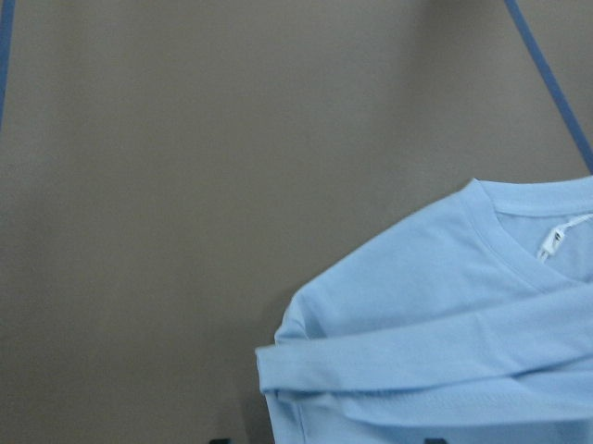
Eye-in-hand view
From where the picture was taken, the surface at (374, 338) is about 9.4 inches away.
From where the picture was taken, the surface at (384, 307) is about 9.9 inches away.
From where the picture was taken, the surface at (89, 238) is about 10.0 inches away.
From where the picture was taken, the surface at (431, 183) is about 11.5 inches away.
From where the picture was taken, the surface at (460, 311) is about 10.0 inches away.
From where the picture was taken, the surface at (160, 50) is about 12.3 inches away.
